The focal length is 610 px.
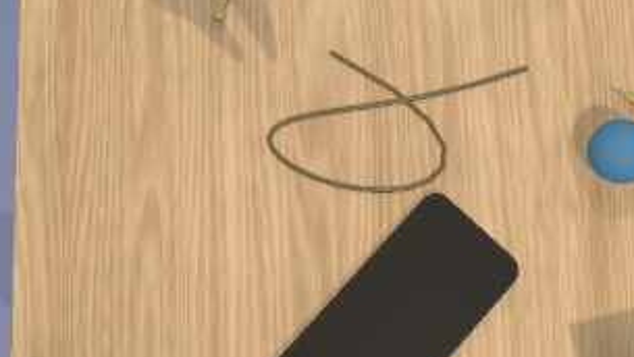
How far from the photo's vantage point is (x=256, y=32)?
40.5 centimetres

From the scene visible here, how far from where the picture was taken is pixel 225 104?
1.319ft

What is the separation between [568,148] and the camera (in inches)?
15.03

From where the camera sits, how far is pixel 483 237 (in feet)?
1.225

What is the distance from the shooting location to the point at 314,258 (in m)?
0.389

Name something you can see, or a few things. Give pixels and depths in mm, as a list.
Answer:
- bolt [223, 3]: 400 mm
- phone [393, 324]: 373 mm
- ball [622, 150]: 341 mm

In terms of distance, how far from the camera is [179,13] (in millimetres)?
410
